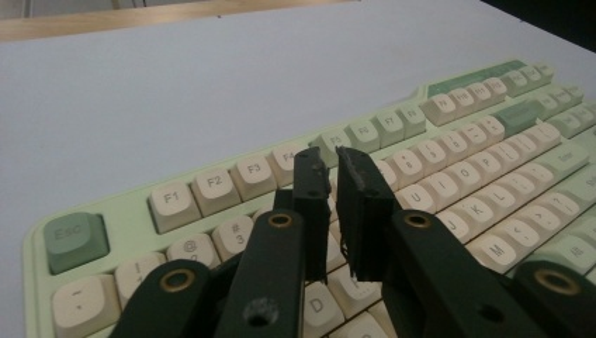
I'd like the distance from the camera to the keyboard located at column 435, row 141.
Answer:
Roughly 17.3 centimeters.
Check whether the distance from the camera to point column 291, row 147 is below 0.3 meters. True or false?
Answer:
True.
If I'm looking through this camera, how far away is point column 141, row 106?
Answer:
The depth is 22.3 centimeters.
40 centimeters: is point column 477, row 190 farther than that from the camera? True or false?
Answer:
False.
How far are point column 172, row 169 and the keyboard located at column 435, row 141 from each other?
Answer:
Approximately 15.6 centimeters.
